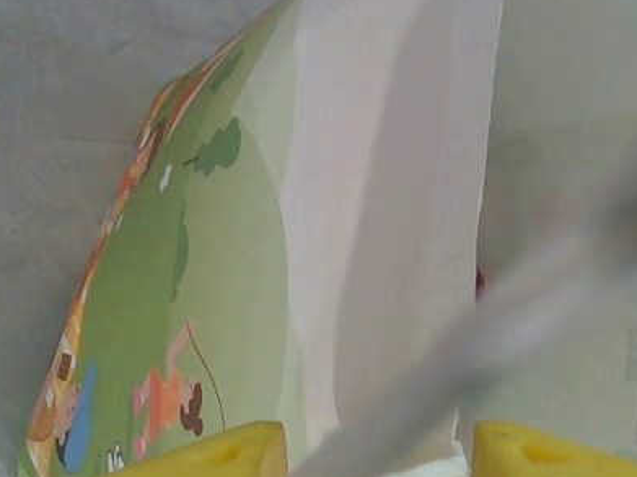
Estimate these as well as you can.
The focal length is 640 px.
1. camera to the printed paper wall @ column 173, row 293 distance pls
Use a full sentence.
The printed paper wall @ column 173, row 293 has a depth from the camera of 0.172 metres.
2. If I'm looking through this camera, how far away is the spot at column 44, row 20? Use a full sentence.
The z-distance from the camera to the spot at column 44, row 20 is 0.298 metres.
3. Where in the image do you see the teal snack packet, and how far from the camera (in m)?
No teal snack packet in view, so I can't say.
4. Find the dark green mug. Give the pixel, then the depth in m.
There isn't a dark green mug in this view.
